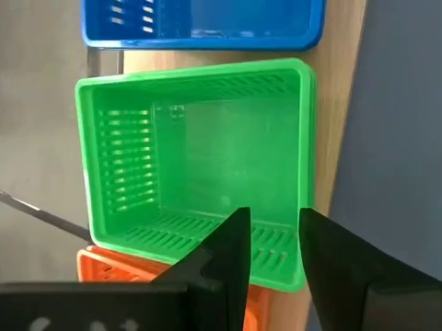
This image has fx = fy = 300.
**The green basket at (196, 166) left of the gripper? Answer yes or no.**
Yes

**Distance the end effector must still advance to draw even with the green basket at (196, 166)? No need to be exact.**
Along the gripper's pointing direction, the green basket at (196, 166) lies ahead of the fingertips by 176 millimetres.

